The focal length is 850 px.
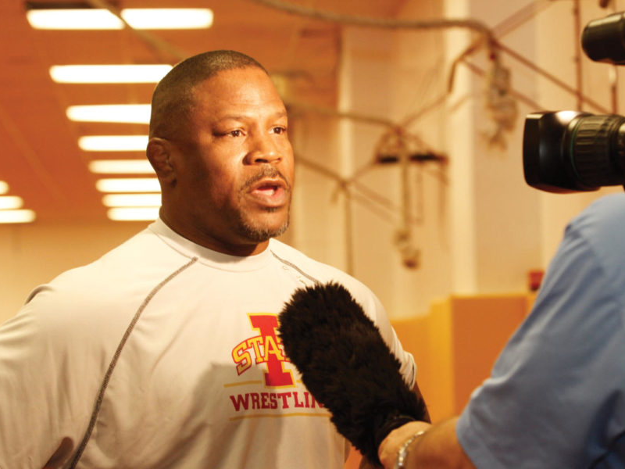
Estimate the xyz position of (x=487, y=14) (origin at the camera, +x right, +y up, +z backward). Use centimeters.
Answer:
(109, 138, -528)

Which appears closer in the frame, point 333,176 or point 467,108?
point 467,108

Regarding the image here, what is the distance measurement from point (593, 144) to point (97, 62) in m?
6.71

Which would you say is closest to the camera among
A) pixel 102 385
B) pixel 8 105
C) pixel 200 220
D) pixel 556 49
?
pixel 102 385

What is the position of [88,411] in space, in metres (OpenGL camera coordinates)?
(-0.35, -0.28, -1.33)

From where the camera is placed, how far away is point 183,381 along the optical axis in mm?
1388

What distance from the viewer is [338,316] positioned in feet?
4.07

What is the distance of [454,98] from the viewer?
581cm

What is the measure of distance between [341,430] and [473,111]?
4.54 meters

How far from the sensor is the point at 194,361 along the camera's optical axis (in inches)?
55.6

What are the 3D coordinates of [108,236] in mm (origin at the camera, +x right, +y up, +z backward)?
(-3763, -36, -15687)

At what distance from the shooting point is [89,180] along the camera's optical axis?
39.0 ft

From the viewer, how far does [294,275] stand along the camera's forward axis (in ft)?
5.40

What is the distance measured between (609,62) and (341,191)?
746 cm

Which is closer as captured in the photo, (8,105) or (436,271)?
(436,271)

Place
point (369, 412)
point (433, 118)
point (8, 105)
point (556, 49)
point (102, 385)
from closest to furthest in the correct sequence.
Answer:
1. point (369, 412)
2. point (102, 385)
3. point (556, 49)
4. point (433, 118)
5. point (8, 105)

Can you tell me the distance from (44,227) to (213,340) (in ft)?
49.4

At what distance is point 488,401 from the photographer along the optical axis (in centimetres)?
93

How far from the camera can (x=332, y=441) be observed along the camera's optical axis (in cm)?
151

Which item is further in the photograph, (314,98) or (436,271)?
(314,98)

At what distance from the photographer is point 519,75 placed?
16.8ft

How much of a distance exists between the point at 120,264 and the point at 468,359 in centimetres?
365

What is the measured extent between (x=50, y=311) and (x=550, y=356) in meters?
0.81
